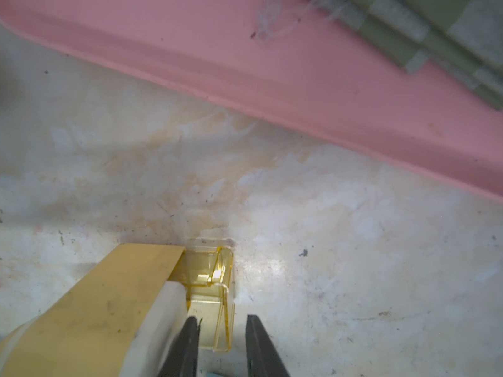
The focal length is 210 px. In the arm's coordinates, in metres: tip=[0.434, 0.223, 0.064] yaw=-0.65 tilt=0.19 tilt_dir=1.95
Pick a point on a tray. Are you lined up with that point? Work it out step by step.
Tray: pixel (212, 270)
Spot straight below the gripper: (237, 251)
Offset right in the picture ≈ -0.015 m
Offset up in the picture ≈ -0.007 m
Picture right, in the arm's axes = (cos(yaw), sin(yaw)) = (cos(-0.65), sin(-0.65)) = (0.796, -0.605)
Picture up, in the arm's axes = (-sin(yaw), cos(yaw)) = (0.605, 0.796)
Move = offset right × picture right + offset up × picture up = -0.015 × (0.796, -0.605) + (-0.007) × (0.605, 0.796) = (-0.016, 0.004) m
Goal = tip + move = (0.434, 0.223) + (-0.016, 0.004) = (0.418, 0.227) m
Distance to move = √((-0.016)² + 0.004²) = 0.016 m
Lined up (within 0.02 m)? 0.016 < 0.02, so yes
